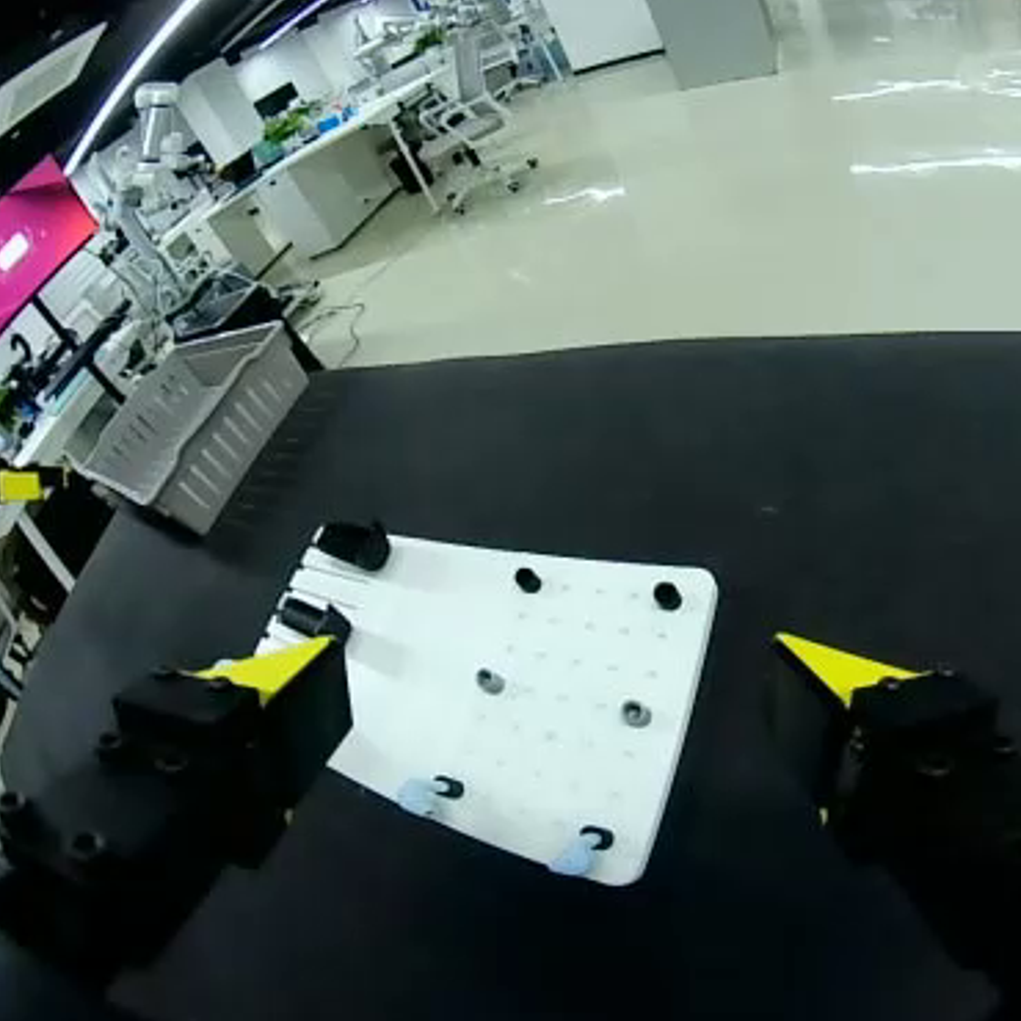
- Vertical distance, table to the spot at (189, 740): 215 mm
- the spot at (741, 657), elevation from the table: 0 mm
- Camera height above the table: 260 mm
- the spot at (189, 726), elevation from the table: 216 mm
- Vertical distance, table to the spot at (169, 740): 216 mm
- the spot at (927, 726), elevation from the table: 181 mm
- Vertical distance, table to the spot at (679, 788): 0 mm
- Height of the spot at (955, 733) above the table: 179 mm
